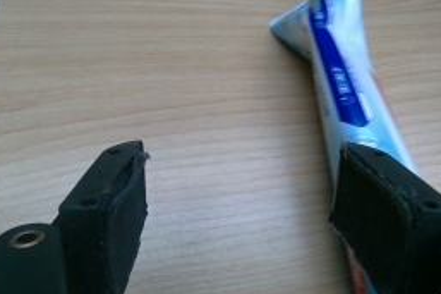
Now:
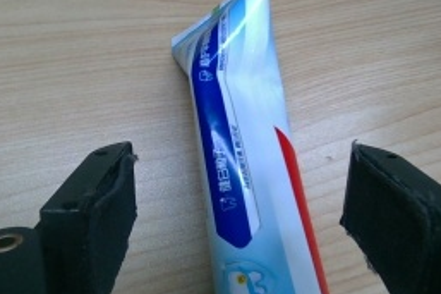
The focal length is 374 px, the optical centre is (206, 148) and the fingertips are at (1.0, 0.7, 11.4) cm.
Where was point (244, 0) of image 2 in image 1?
out of view
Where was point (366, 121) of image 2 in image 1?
[426, 91]
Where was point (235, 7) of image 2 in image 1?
out of view
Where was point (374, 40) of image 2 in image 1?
[429, 38]
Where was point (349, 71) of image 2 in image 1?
[409, 57]
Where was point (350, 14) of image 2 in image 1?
[407, 20]
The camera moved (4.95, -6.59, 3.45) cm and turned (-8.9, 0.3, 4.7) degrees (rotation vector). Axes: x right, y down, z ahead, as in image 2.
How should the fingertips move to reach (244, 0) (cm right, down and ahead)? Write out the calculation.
Same point in image 1: out of view, so can't triangulate
Depth ≈ 15.2 cm
Right of the camera = (x - centre x) * depth / focal length = (244 - 206) * 15.2 / 374 = 1.5 cm
Down from the camera = (y - centre y) * depth / focal length = (0 - 148) * 15.2 / 374 = -6.0 cm
From the fingertips = (right, down, depth) - fingertips = (1.5, -6.0, 15.2) - (1.0, 0.7, 11.4) = (0.5, -6.7, 3.8) cm
Between the fingers? no
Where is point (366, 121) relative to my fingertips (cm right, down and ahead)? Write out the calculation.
Same point in image 1: (426, 91)
Lens distortion: small
Corrected for the turn = (426, 91) rotated by (8.9, -0.3, -4.7) degrees = (424, 11)
Shift in y = 11 - 121 = -110 px
Pixels from centre = 11 - 148 = -137 px
Depth = (focal length * move down - pixels from centre * move ahead) / shift = (374 * (-6.59) - (-137) * 3.45) / (-110) = (-2464.66 - (-472.65)) / (-110) = -1992.01 / (-110) = 18.1 cm
Right of the camera = (x - centre x) * depth / focal length = (366 - 206) * 18.1 / 374 = 7.7 cm
Down from the camera = (y - centre y) * depth / focal length = (121 - 148) * 18.1 / 374 = -1.3 cm
From the fingertips = (right, down, depth) - fingertips = (7.7, -1.3, 18.1) - (1.0, 0.7, 11.4) = (6.7, -2.0, 6.7) cm
Between the fingers? no
